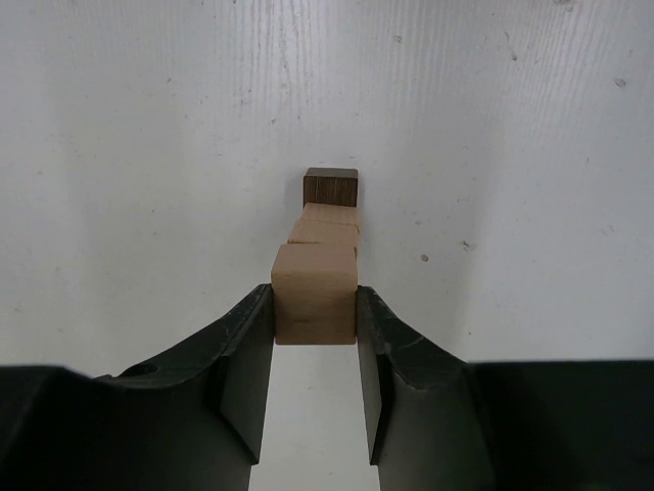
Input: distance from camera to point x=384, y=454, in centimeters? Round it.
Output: 8 cm
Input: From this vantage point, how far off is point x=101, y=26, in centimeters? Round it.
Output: 22 cm
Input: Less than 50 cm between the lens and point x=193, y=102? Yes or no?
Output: yes
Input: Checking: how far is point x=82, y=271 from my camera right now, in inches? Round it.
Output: 11 in
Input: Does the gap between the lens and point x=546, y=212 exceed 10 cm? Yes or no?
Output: yes
